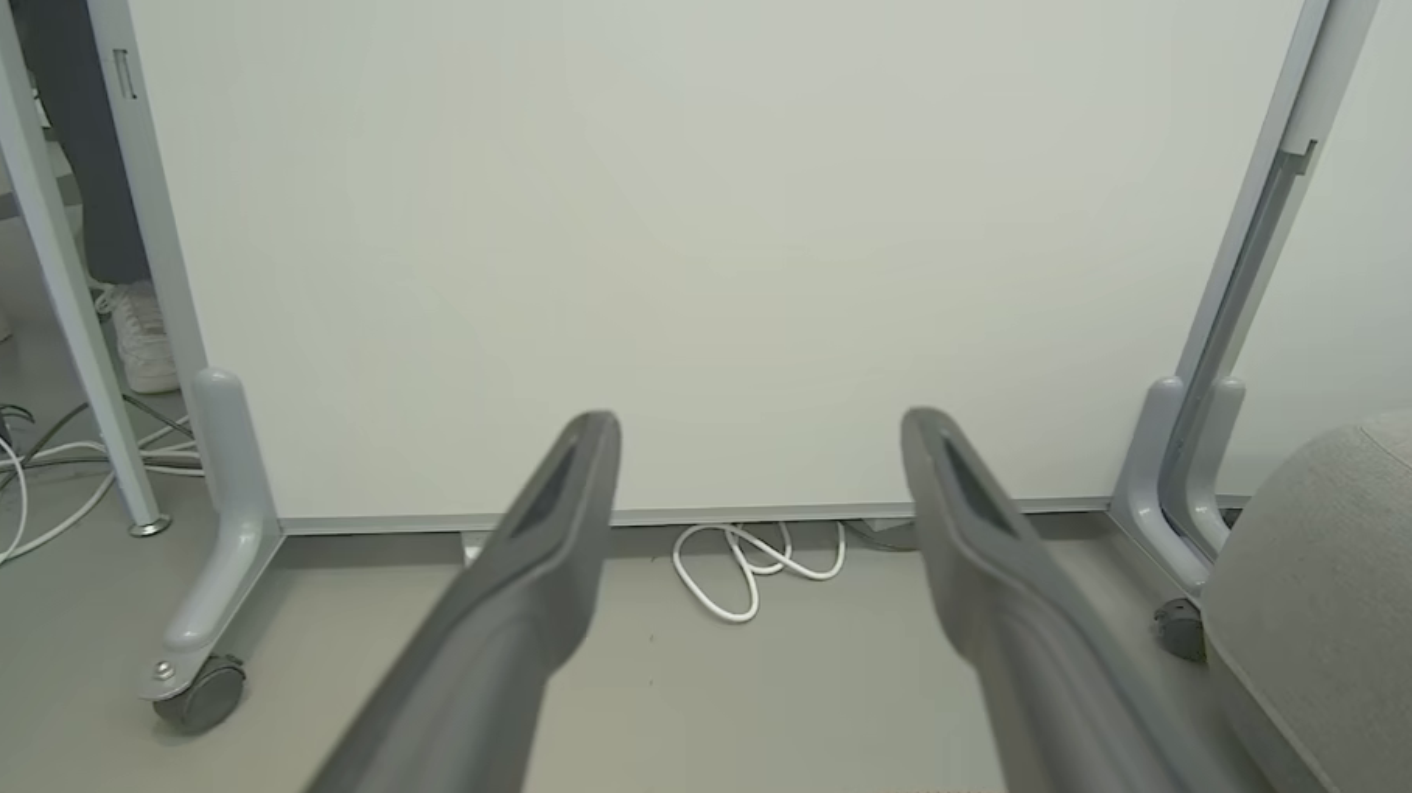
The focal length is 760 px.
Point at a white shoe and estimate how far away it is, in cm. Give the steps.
Position in the image: (132, 305)
Opposite edges: (121, 285), (157, 392)
Span in pixels = sqrt((157 - 121)**2 + (392 - 285)**2) = 113 px
True span ~ 16.5 cm
Depth = focal length * true span / span in pixels = 760 * 16.5 / 113 = 111.0 cm
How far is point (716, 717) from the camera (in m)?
0.68
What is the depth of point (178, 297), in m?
0.63
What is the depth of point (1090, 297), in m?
0.77
